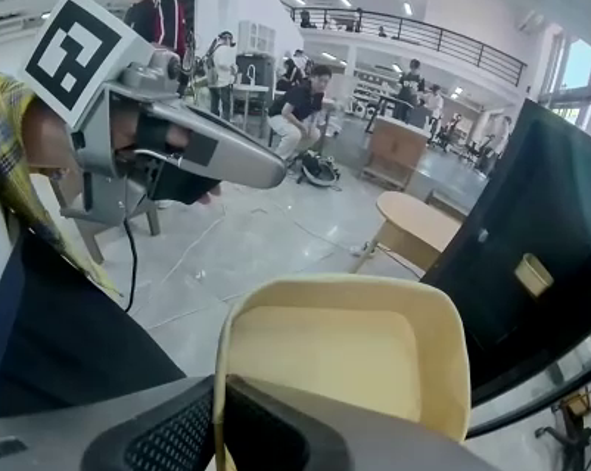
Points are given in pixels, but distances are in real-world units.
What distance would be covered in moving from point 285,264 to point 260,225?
39.3cm

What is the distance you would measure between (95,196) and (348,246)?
1.592 meters

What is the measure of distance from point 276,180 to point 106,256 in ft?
4.417

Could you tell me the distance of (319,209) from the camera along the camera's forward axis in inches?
77.54

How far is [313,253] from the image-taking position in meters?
1.453

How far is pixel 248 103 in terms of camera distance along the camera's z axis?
134.59 inches

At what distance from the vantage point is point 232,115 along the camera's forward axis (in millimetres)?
3424

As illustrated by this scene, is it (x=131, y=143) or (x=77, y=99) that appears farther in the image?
(x=131, y=143)

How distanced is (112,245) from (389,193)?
1688 mm

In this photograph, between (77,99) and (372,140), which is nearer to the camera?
(77,99)

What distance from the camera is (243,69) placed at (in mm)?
3263

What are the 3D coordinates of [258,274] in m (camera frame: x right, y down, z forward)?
(-0.195, 0.210, 1.189)

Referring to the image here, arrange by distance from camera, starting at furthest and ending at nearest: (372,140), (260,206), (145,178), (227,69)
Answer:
(227,69)
(372,140)
(260,206)
(145,178)

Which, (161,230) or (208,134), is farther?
(161,230)

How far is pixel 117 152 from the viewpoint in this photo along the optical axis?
4.36 inches

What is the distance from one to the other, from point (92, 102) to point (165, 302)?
1.009 meters

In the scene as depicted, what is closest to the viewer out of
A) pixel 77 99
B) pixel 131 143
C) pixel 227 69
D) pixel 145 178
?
pixel 77 99

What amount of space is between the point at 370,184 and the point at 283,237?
1748mm

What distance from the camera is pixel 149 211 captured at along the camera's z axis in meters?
1.133

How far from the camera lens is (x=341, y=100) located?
128.87 inches

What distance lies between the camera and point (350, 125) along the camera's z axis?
3516 mm

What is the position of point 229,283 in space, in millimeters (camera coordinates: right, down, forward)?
(-332, 242, 1081)

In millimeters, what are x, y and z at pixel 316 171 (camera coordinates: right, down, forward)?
(232, -683, 2463)
